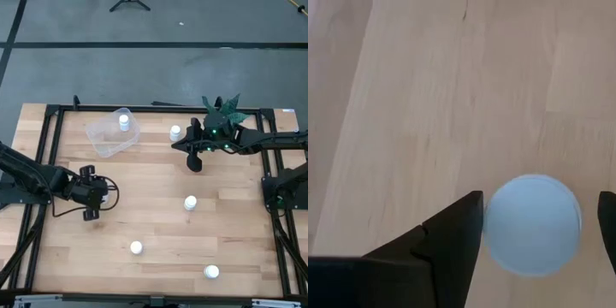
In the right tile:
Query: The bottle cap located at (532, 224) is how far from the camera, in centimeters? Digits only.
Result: 10.1
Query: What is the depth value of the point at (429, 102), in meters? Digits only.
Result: 0.192
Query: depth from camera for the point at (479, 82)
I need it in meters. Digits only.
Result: 0.183
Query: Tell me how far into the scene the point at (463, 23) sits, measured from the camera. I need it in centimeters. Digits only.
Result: 19.2
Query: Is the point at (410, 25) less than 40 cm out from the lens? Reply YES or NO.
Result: YES
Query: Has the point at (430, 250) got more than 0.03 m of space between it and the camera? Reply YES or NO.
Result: YES
